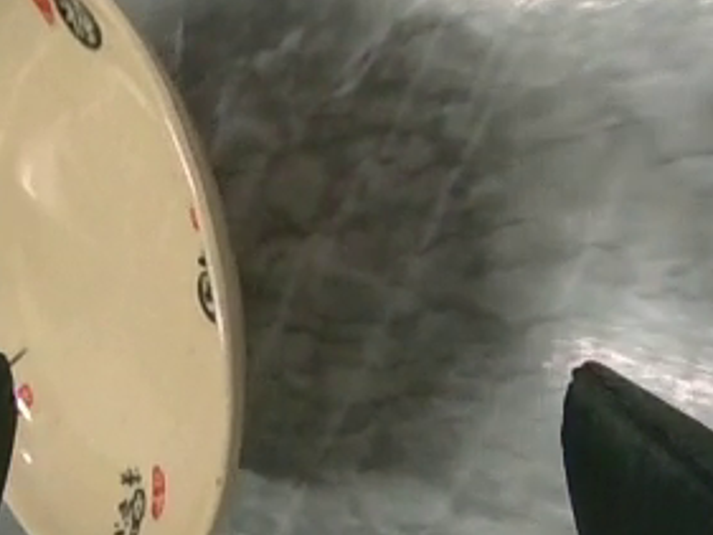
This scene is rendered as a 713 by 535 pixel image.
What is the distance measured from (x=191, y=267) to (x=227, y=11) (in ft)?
0.265

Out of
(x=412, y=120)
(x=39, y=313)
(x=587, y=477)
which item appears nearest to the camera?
(x=587, y=477)

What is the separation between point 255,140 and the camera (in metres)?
0.255

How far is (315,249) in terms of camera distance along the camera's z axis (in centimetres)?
24.8

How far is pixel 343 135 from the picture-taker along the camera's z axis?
0.775ft

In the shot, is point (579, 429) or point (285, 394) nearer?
point (579, 429)

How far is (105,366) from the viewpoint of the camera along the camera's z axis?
24.9 cm

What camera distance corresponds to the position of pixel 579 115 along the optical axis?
0.650 ft

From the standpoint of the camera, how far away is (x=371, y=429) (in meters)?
0.244

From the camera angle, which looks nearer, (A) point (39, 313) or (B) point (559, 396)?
(B) point (559, 396)

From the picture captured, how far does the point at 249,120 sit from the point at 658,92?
4.25 inches

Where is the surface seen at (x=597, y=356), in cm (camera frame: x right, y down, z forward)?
(4.9, 1.8, 20.3)

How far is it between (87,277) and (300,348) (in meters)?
0.057

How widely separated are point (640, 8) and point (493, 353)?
78 mm

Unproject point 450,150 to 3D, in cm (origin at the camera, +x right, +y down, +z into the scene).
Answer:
(2.0, -2.5, 21.8)

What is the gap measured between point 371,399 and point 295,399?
25 millimetres

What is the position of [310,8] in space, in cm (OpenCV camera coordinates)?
(-1.1, -6.2, 23.7)

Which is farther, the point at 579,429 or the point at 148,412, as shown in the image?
the point at 148,412

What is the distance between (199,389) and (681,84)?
11.4cm

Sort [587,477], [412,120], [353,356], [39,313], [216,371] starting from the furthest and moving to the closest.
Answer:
1. [39,313]
2. [353,356]
3. [412,120]
4. [216,371]
5. [587,477]

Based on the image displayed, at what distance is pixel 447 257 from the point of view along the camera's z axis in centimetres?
22.3

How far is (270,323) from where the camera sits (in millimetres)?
261

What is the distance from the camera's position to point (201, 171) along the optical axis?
0.173 meters
